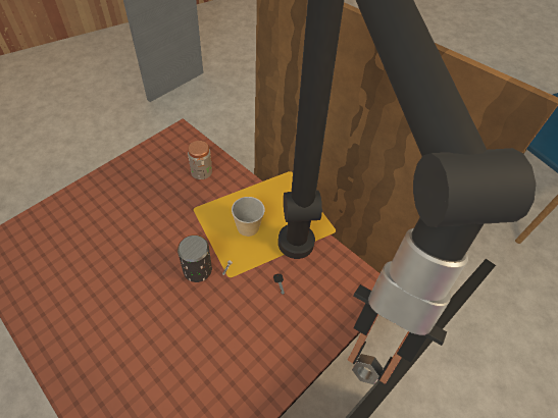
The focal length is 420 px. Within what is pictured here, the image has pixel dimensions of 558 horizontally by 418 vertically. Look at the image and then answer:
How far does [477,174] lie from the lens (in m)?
0.392

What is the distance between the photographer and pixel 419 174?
439 mm

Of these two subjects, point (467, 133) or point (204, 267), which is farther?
point (204, 267)

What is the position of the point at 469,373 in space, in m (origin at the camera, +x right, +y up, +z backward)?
(0.742, -0.647, -1.736)

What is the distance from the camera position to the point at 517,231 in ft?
7.122

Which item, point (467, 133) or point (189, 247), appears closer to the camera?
point (467, 133)

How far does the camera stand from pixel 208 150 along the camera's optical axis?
3.824 ft

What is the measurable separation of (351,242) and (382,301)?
1.266 m

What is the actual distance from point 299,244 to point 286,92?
0.667 meters

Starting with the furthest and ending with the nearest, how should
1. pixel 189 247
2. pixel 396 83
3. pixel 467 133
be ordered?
1. pixel 189 247
2. pixel 396 83
3. pixel 467 133

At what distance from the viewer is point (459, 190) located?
38.8 centimetres

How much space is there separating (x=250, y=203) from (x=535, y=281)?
1.546 m

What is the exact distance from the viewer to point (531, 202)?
400 mm

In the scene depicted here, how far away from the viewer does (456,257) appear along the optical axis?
0.439m

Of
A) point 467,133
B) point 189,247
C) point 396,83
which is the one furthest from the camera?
point 189,247

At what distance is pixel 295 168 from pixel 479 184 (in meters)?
0.519

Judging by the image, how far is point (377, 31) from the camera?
47.9 cm

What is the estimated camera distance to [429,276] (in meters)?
0.446

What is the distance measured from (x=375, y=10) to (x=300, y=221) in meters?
0.569

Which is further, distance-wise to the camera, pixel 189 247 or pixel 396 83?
pixel 189 247

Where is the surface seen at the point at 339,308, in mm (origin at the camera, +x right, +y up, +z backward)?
(140, -236, -1015)

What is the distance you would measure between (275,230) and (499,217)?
2.495ft

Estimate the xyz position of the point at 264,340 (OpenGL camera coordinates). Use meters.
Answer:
(-0.034, -0.298, -0.955)
